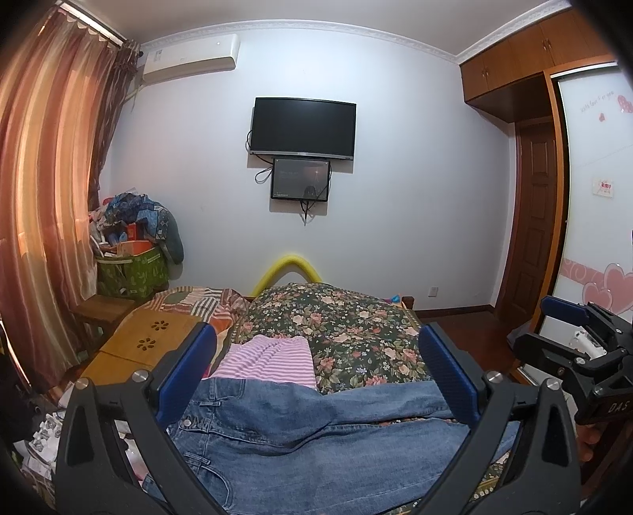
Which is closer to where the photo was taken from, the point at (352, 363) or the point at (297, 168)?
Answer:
the point at (352, 363)
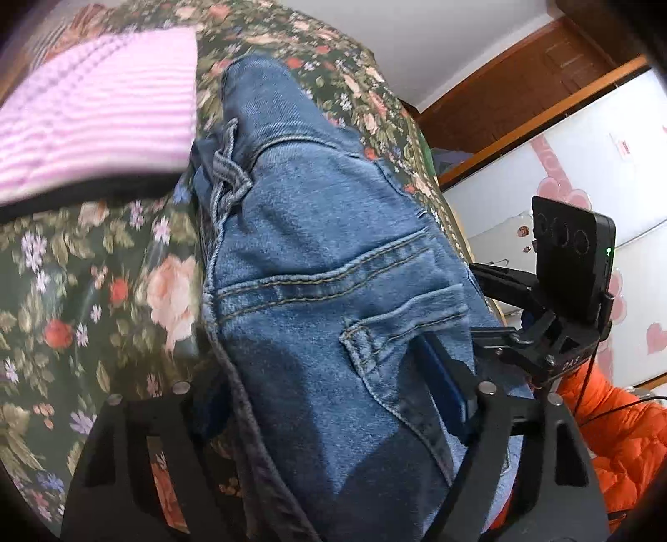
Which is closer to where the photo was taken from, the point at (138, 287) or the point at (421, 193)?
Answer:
the point at (138, 287)
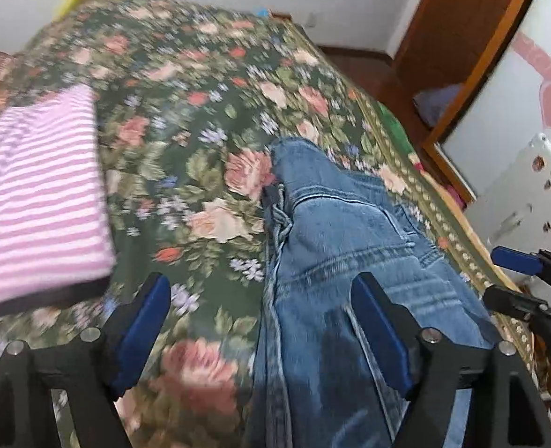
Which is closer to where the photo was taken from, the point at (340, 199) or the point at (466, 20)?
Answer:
the point at (340, 199)
